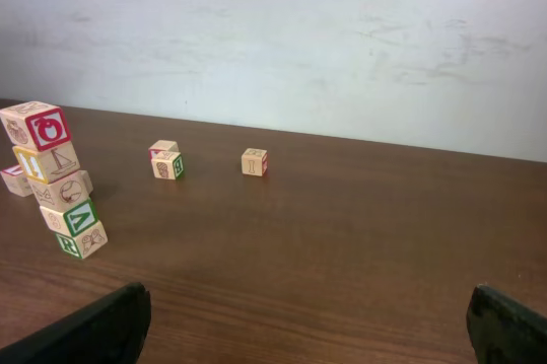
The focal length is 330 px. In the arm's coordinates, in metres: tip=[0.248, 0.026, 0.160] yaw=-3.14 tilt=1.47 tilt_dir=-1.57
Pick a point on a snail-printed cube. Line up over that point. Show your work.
Snail-printed cube: pixel (33, 122)
Spot straight below the gripper: below the picture
Gap right in the picture ≈ -0.217 m
Gap up in the picture ≈ 0.179 m
Picture right, in the arm's axes = (cos(yaw), sin(yaw)) = (cos(-3.14), sin(-3.14)) = (-1.000, -0.002)
Picture up, in the arm's axes = (-sin(yaw), cos(yaw)) = (0.002, -1.000)
Move = gap right × picture right + gap up × picture up = -0.217 × (-1.000, -0.002) + 0.179 × (0.002, -1.000) = (0.217, -0.179) m
Goal = tip + move = (0.248, 0.026) + (0.217, -0.179) = (0.465, -0.153) m
Length of the move = √(0.217² + (-0.179)²) = 0.281 m
Lined up already (within 0.02 m)? 0.281 ≥ 0.02, so no
